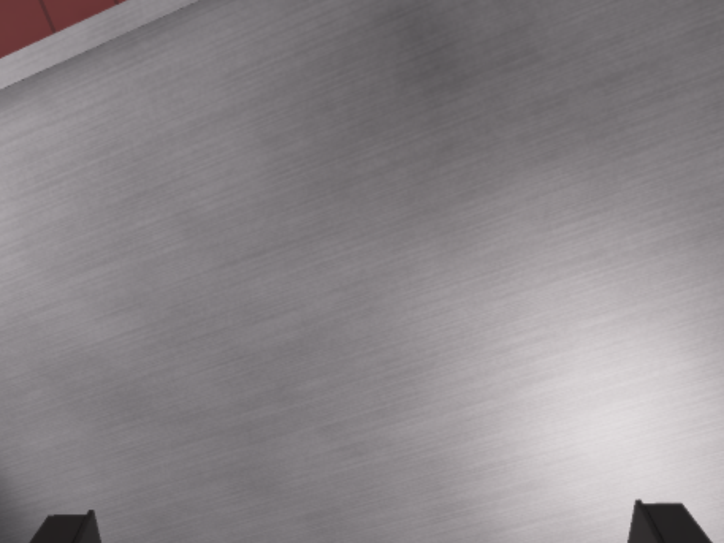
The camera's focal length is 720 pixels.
Now determine: the surface at (x=697, y=19) or the tray located at (x=362, y=268), which is farther from the camera? Answer: The tray located at (x=362, y=268)
Now determine: the surface at (x=124, y=390) or the surface at (x=491, y=116), which is farther from the camera? Answer: The surface at (x=124, y=390)
Now determine: the surface at (x=122, y=271) or the surface at (x=213, y=19), which is farther from the camera? Answer: The surface at (x=122, y=271)
Find the depth of the surface at (x=674, y=417). Give it in inches. Answer: Around 6.8 inches
What's the camera's distance to the surface at (x=167, y=474)? Give it in inches. Answer: Around 7.3 inches
